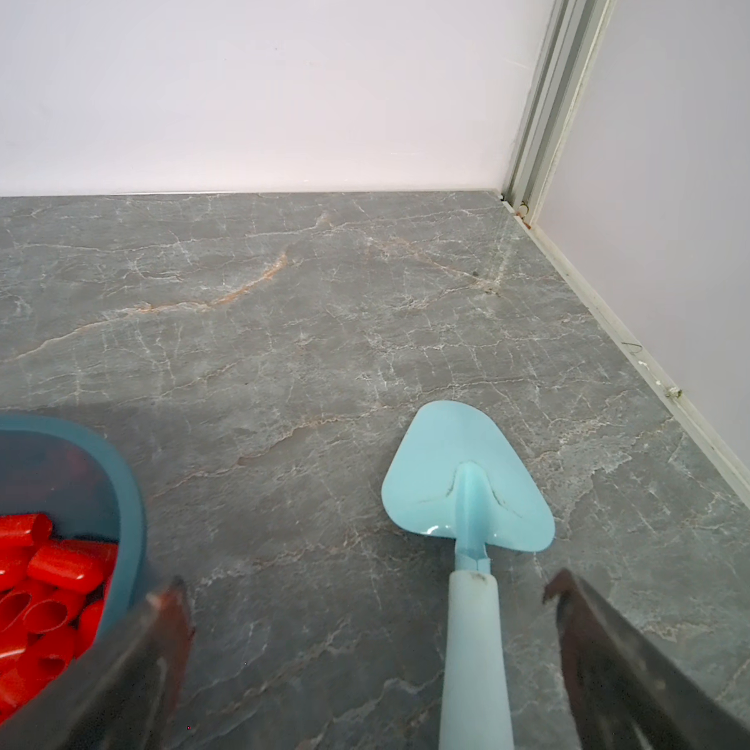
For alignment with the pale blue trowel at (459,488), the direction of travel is right.
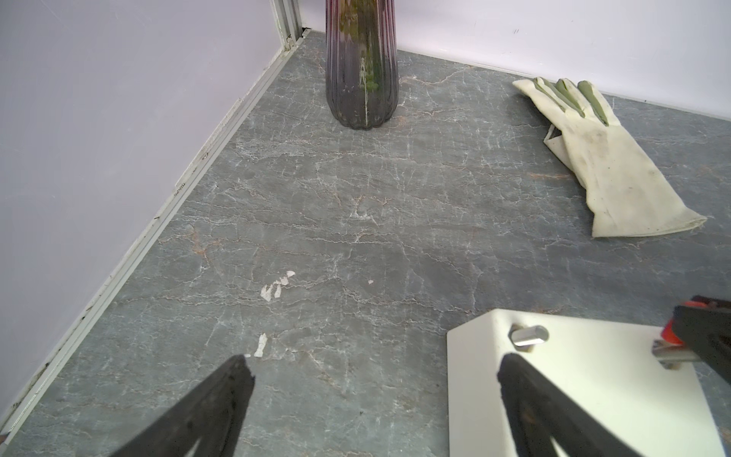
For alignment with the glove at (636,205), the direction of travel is right.
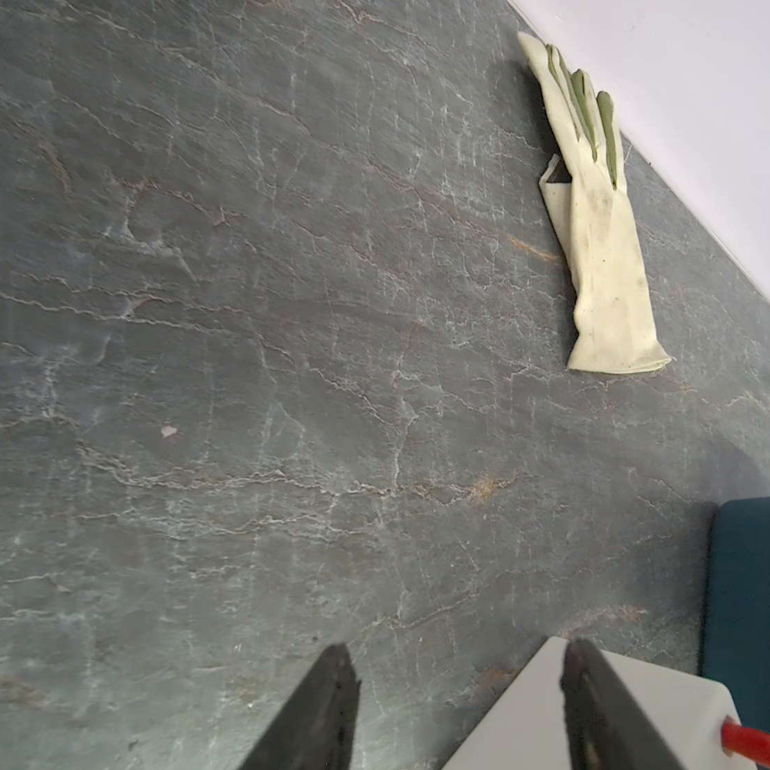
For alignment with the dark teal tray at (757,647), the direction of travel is right.
